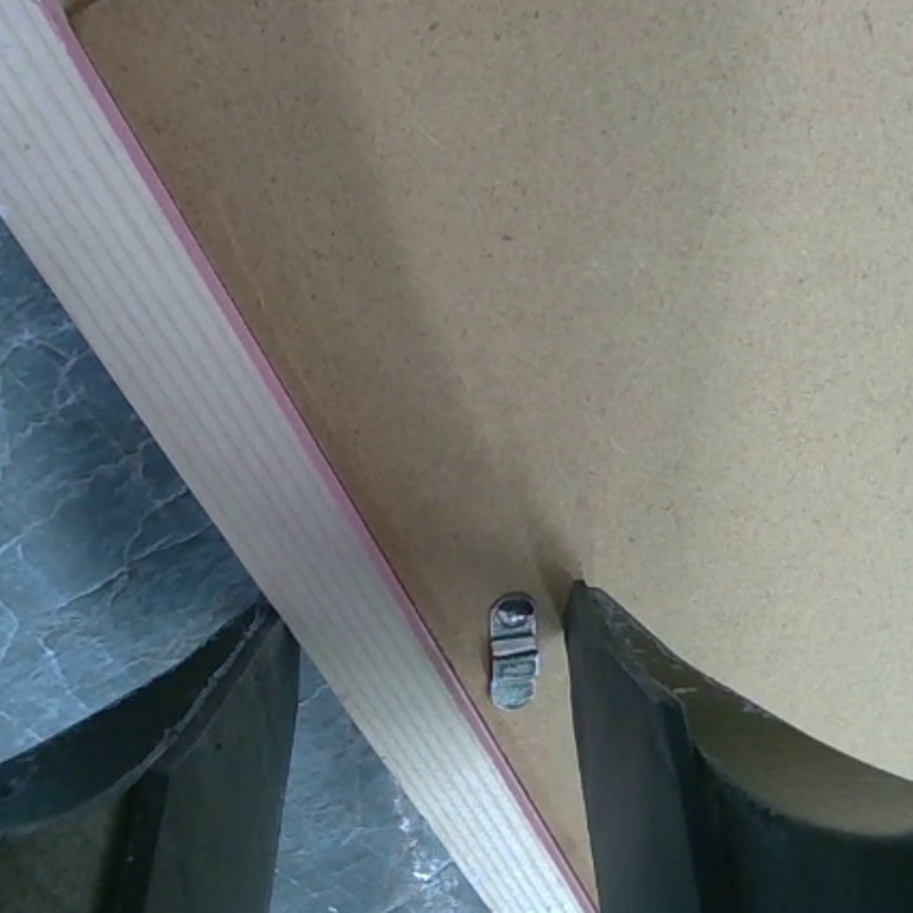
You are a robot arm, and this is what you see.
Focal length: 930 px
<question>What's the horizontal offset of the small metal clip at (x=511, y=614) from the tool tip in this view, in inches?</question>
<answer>0.5in to the right.</answer>
